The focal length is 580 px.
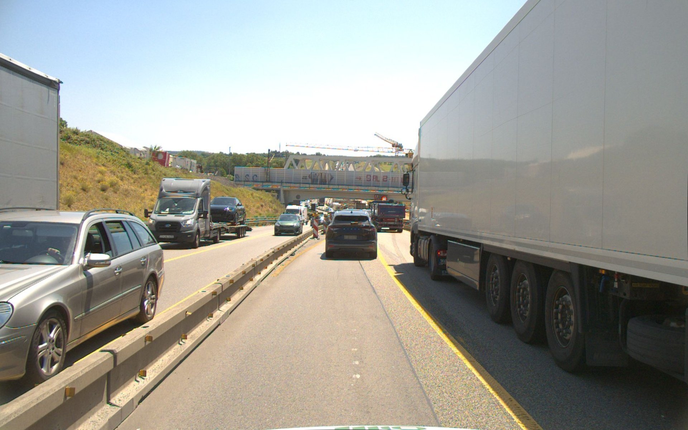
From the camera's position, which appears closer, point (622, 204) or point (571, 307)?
point (622, 204)

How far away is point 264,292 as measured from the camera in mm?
11120

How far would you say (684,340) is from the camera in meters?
4.06

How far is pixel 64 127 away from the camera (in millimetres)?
12466

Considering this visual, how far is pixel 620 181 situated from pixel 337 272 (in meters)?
11.1

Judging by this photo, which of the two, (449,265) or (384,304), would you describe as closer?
(384,304)

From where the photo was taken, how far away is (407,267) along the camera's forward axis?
17.1 meters

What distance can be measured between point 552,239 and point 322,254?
53.3ft

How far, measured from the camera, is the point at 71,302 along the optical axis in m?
5.45

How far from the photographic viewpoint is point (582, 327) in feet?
18.3

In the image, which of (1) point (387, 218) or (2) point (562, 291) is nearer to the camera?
(2) point (562, 291)

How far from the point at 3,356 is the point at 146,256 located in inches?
110

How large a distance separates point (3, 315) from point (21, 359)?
20.1 inches

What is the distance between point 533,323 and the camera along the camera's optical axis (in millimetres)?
6839

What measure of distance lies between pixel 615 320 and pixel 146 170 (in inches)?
2295

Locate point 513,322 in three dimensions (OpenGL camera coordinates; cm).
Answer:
(218, -140, -769)

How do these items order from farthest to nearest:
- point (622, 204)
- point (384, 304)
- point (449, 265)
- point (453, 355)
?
1. point (449, 265)
2. point (384, 304)
3. point (453, 355)
4. point (622, 204)

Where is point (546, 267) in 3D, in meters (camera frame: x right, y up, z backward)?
(2.21, -0.60, -6.50)

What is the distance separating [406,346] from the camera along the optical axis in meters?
6.64

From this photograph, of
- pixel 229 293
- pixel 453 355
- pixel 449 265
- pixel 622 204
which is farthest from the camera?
pixel 449 265

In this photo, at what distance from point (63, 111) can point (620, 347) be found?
11799 mm

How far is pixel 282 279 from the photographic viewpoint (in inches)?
522

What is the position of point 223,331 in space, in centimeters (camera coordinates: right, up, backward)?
(-162, -147, -744)
